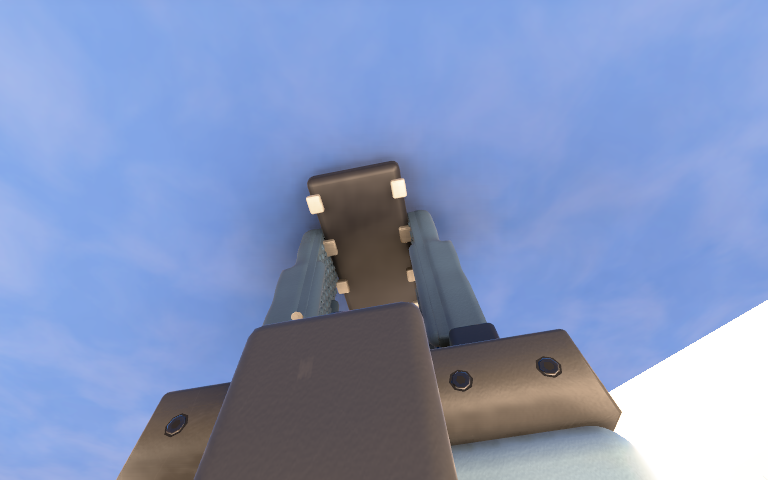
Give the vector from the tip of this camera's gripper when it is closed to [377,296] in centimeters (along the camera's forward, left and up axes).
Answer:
(0.9, -0.3, -2.8)

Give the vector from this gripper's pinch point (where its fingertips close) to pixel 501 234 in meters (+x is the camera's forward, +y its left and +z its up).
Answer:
(0.003, -0.067, 0.005)

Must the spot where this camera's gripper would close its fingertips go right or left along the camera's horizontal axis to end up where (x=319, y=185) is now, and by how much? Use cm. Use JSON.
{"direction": "left", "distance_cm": 2.0}

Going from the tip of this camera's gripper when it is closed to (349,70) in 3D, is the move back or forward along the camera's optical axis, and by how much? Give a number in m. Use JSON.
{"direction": "back", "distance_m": 0.040}

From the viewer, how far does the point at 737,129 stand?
13.8 cm

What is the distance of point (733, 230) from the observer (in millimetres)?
168

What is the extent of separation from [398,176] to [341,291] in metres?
0.07

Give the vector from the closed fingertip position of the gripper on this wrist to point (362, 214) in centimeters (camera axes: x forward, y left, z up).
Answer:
(-1.8, 0.3, 1.3)

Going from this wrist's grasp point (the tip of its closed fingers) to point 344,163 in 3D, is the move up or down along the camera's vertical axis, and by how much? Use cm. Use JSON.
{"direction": "up", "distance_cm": 3.5}

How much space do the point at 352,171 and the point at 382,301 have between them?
7.3 centimetres

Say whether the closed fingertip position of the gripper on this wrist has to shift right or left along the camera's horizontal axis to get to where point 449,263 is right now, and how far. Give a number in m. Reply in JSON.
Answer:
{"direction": "right", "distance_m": 0.030}

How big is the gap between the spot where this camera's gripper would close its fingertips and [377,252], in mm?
8

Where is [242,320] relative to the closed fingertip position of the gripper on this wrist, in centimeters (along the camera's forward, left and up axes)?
(2.6, 7.6, -4.5)

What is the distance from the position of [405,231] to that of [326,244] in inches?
1.43

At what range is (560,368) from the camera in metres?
0.06

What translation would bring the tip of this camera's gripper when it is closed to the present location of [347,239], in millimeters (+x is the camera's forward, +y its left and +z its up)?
(-11, 10, 2)

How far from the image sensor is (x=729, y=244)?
0.569 feet

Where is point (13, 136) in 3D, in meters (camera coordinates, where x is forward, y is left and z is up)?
(0.123, 0.145, 0.040)

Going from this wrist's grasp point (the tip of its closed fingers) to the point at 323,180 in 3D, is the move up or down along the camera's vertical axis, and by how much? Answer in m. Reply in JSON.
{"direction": "up", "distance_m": 0.026}

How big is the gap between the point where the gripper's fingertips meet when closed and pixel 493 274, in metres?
0.07
